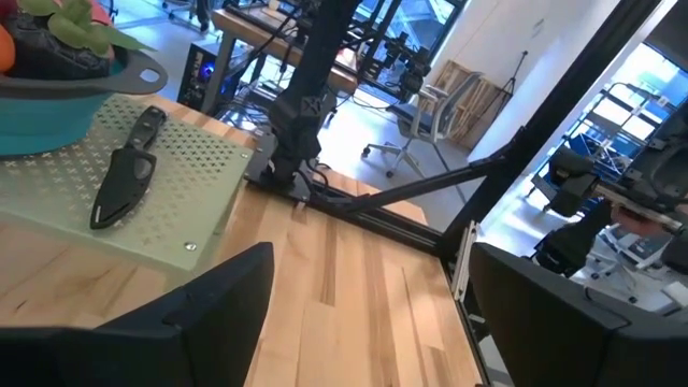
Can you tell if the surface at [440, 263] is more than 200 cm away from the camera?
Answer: No
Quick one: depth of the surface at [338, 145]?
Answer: ~316.0 cm
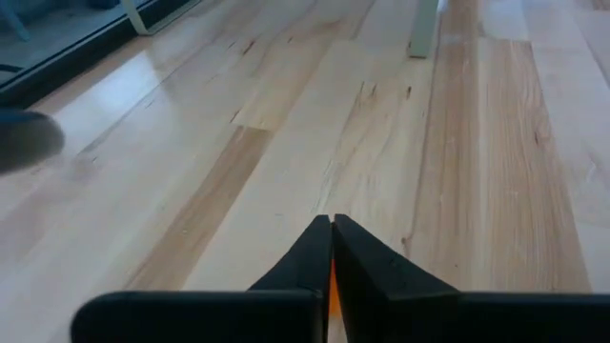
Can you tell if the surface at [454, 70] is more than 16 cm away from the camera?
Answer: Yes
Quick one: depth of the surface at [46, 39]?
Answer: ~244.1 cm
